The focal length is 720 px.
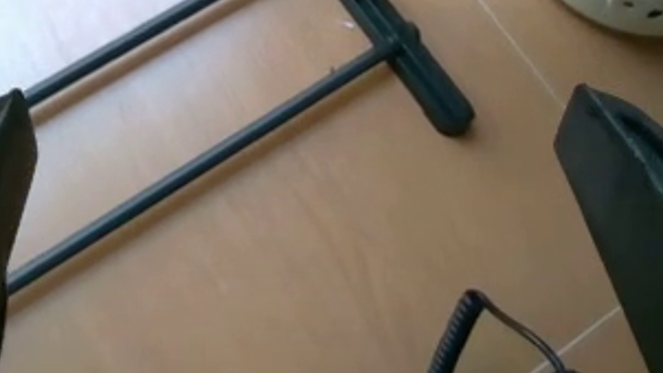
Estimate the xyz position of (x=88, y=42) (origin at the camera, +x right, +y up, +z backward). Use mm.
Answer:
(-272, 161, -770)

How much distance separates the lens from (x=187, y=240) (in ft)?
2.412

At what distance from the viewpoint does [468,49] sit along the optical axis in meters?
0.852

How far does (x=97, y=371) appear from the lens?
68.4 cm

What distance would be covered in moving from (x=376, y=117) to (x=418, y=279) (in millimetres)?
183

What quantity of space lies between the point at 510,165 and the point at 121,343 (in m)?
0.456

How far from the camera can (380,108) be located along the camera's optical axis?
32.00 inches

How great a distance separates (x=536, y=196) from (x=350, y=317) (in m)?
0.248

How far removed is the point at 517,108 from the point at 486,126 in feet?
0.146

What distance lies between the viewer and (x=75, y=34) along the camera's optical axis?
2.526ft

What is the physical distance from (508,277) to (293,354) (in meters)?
0.240

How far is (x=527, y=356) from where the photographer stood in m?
0.761

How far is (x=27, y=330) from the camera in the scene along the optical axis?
68.5cm

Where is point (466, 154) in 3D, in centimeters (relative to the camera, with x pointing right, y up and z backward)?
(14.5, 3.6, -81.3)

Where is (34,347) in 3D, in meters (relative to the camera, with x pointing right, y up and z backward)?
(-0.291, -0.158, -0.682)

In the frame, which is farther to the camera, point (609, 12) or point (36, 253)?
point (609, 12)

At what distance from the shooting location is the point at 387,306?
74.9 cm

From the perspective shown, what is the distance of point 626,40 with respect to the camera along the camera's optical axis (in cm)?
90.0

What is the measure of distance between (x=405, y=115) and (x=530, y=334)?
26.3cm
